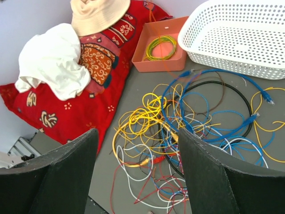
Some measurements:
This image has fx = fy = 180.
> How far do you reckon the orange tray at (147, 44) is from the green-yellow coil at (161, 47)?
roughly 65 mm
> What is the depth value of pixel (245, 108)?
It's 466 mm away.
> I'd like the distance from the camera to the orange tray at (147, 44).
The depth is 719 mm.
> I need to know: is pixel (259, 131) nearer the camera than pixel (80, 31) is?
Yes
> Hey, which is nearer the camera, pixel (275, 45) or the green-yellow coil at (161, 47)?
pixel (275, 45)
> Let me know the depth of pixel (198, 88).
It's about 547 mm away.
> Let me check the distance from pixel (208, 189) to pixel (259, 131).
It's about 430 mm.
